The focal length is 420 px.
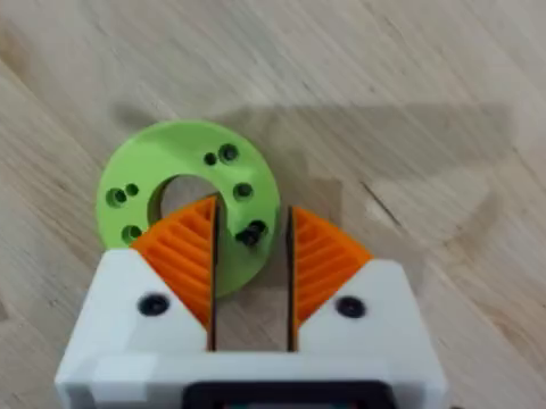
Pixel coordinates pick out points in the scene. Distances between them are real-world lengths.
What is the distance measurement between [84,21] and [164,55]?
45mm

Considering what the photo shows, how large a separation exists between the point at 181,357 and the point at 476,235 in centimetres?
17.4

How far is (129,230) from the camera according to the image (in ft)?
0.697

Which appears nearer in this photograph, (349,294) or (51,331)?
(349,294)

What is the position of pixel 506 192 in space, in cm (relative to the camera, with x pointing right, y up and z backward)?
(12.0, 0.6, -22.4)

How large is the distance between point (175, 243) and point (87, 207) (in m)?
0.079

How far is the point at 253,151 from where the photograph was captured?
19.7 cm

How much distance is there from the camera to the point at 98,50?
20.9 cm

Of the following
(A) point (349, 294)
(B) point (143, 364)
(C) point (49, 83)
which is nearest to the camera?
(B) point (143, 364)

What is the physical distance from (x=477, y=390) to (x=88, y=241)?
0.223 m

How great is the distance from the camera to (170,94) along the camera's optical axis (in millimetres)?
213

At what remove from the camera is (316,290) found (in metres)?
0.153

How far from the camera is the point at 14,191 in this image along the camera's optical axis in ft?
0.701

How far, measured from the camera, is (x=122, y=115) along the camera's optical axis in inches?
8.37

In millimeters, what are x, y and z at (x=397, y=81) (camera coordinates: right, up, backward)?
(63, 63, -217)

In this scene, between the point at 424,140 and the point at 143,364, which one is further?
the point at 424,140

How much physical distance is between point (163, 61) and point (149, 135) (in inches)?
1.76

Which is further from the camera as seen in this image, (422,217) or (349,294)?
(422,217)

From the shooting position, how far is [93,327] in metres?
0.123

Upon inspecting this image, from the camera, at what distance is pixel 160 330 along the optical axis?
0.123 m

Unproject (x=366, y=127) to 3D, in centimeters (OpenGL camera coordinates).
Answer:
(4.8, 4.0, -21.8)

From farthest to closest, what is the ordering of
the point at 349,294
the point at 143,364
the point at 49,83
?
the point at 49,83
the point at 349,294
the point at 143,364

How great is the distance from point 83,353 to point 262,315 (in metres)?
0.123
